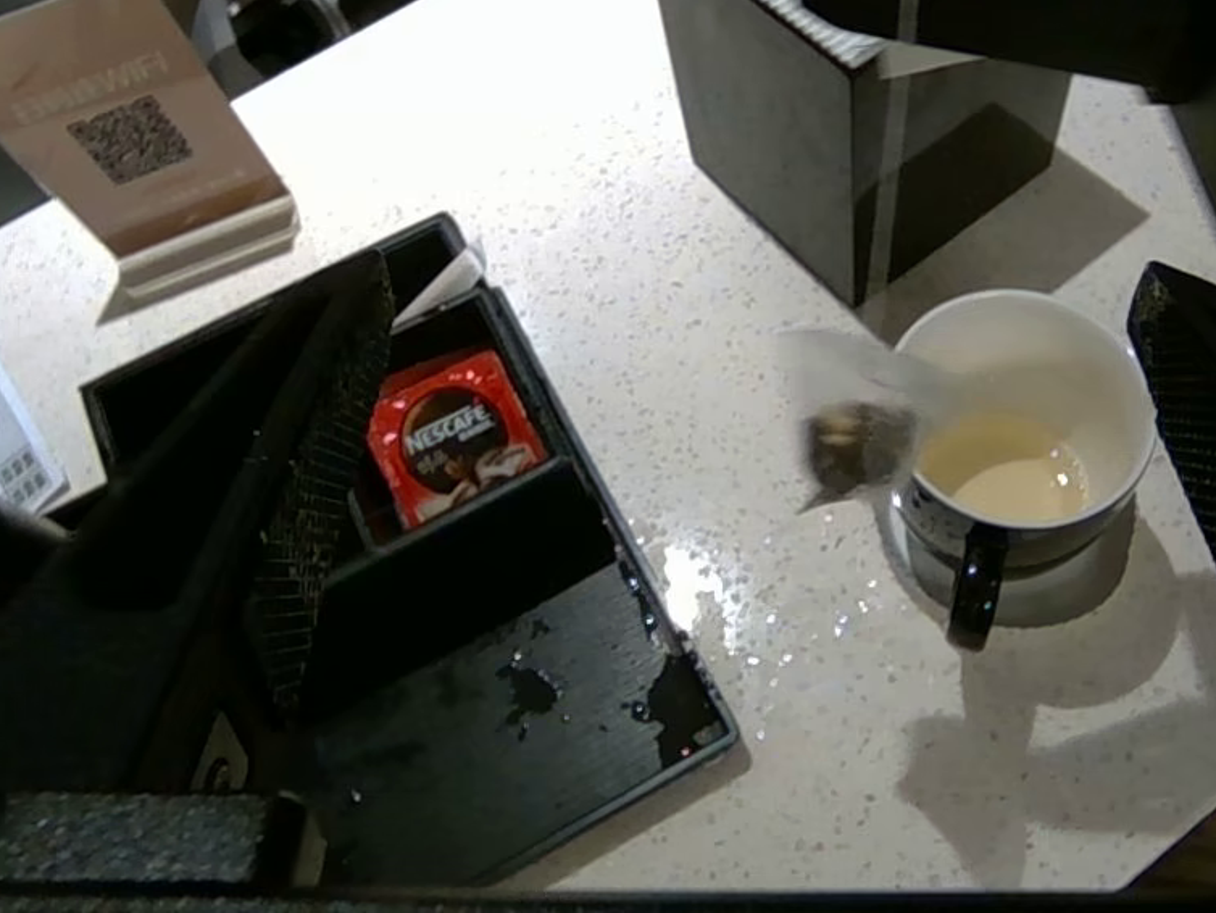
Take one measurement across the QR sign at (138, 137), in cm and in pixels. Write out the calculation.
Physical size: about 4.3 cm
Edge pixels: (91, 156), (174, 124)
Size in the image = sqrt((174 - 91)^2 + (156 - 124)^2) = 89 px
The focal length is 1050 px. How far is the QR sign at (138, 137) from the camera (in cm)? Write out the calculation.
Distance from the camera = focal length * physical size / size in the image = 1050 * 4.3 / 89 = 50.7 cm
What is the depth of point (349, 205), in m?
0.573
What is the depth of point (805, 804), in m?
0.390
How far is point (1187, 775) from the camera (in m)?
0.374
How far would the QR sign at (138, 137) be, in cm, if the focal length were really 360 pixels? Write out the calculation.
Distance from the camera = focal length * physical size / size in the image = 360 * 4.3 / 89 = 17.4 cm
